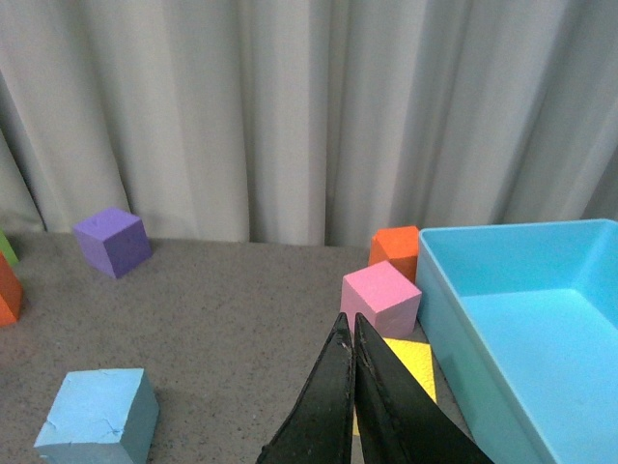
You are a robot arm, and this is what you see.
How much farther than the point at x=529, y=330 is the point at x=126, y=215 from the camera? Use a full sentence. The point at x=126, y=215 is more remote from the camera than the point at x=529, y=330 by 3.5in.
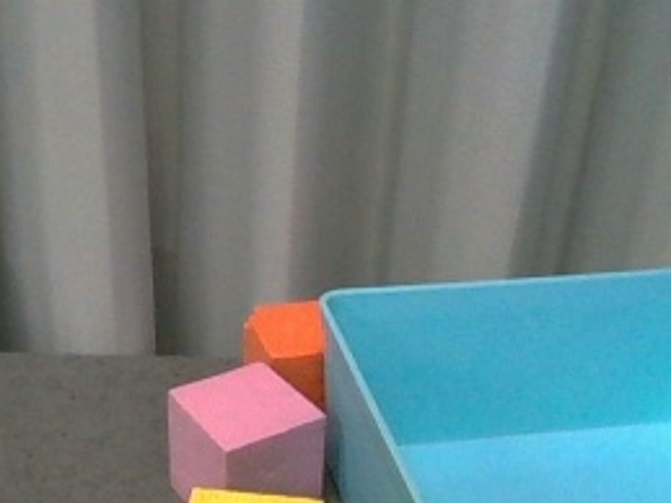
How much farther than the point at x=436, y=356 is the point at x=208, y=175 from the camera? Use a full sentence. The point at x=208, y=175 is more remote from the camera than the point at x=436, y=356 by 3.8in.
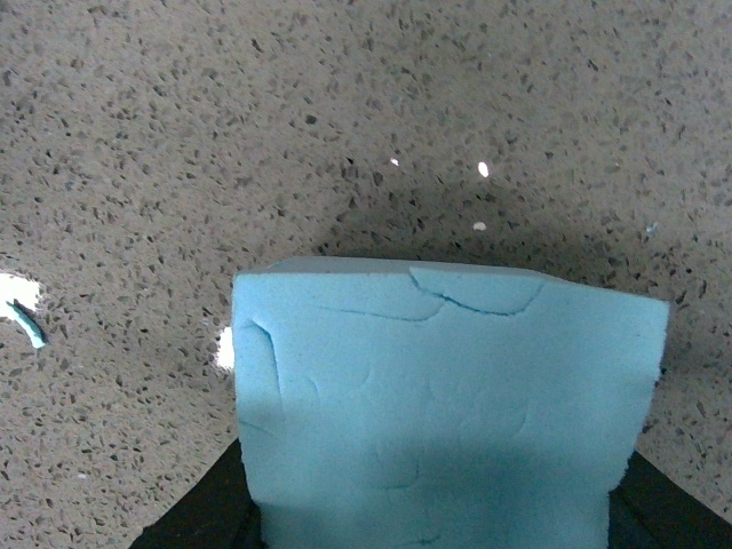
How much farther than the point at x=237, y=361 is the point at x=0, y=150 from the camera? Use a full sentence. The point at x=0, y=150 is more remote from the camera than the point at x=237, y=361 by 2.5in.
